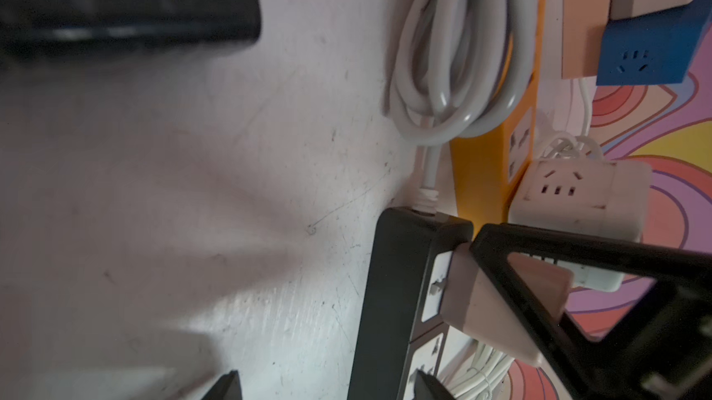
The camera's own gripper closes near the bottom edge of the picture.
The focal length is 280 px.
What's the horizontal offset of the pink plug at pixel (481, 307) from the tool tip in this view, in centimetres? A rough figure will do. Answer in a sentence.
The side offset from the fingertips to the pink plug at pixel (481, 307) works out to 8 centimetres right.
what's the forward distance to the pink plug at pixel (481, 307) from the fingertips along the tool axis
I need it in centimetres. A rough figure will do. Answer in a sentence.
In the pointing direction, the distance still to close between the jaws and the pink plug at pixel (481, 307) is 4 centimetres.
